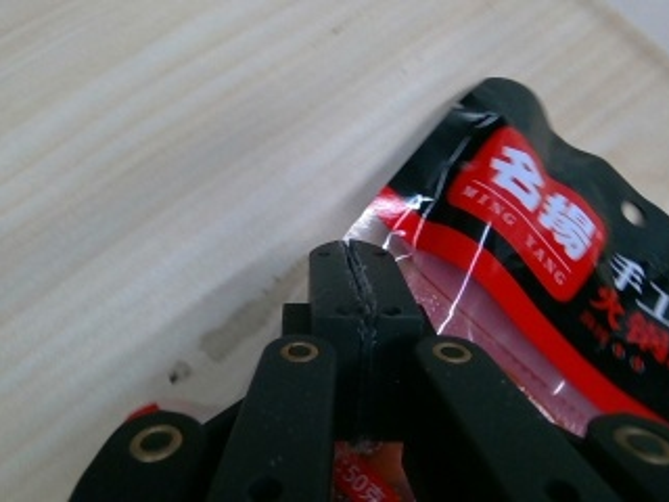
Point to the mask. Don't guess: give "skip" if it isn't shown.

skip

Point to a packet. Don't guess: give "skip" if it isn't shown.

(534, 260)

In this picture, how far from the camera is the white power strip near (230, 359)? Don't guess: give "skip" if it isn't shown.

skip

